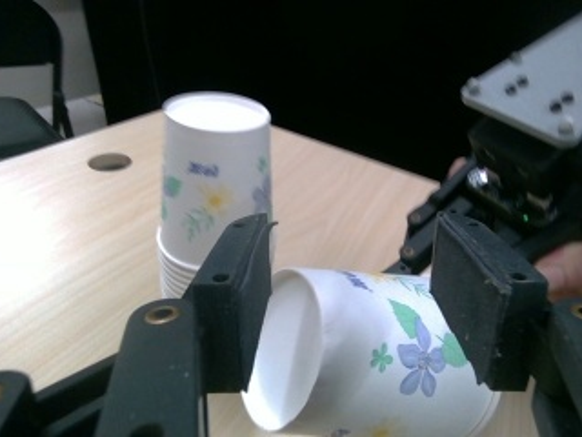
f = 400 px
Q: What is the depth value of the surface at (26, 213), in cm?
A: 40.1 centimeters.
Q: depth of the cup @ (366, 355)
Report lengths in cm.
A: 13.8 centimeters.
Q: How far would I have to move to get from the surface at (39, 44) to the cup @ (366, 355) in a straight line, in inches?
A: 42.6 inches.
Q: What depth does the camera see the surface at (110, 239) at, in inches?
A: 15.2 inches.
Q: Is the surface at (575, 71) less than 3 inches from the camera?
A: Nope.
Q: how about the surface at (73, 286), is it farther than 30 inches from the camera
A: Nope.
